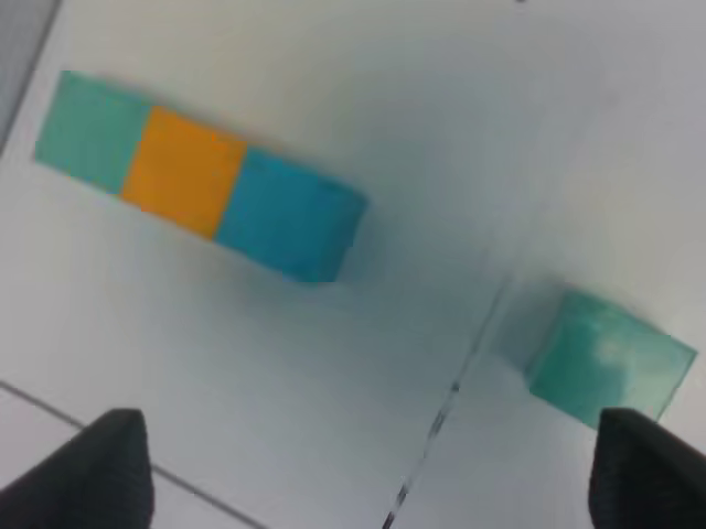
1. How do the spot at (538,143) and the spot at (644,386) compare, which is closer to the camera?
The spot at (644,386).
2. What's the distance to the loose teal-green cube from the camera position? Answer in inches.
8.4 inches.
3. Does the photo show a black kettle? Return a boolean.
False
